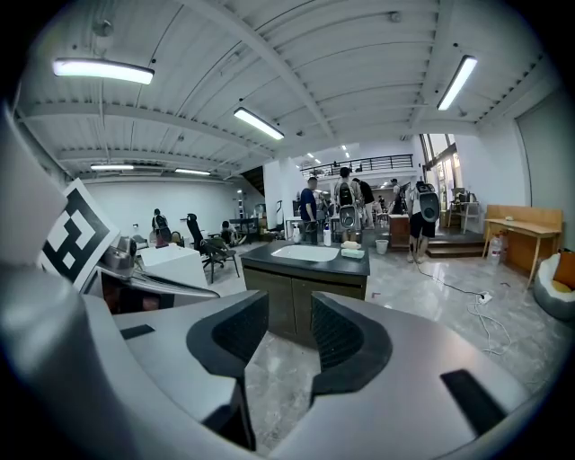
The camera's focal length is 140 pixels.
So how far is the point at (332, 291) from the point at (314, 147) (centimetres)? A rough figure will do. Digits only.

363

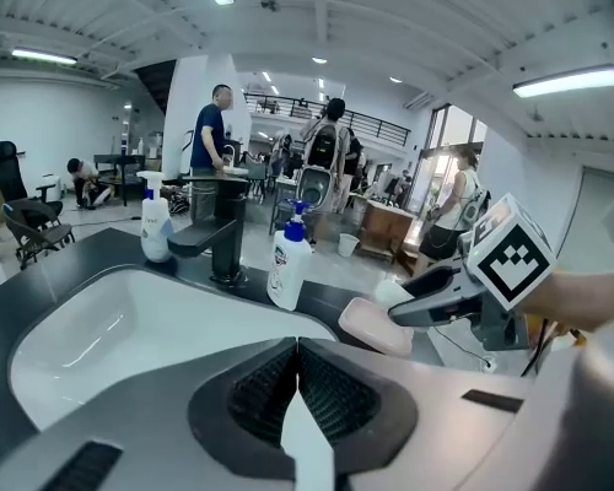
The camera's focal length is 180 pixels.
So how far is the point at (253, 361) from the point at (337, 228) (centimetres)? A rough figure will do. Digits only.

293

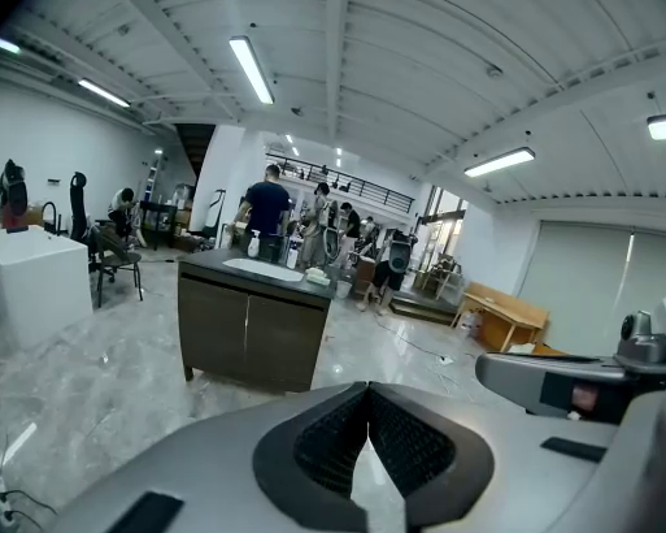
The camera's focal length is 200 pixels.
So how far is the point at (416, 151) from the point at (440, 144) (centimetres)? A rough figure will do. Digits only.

59

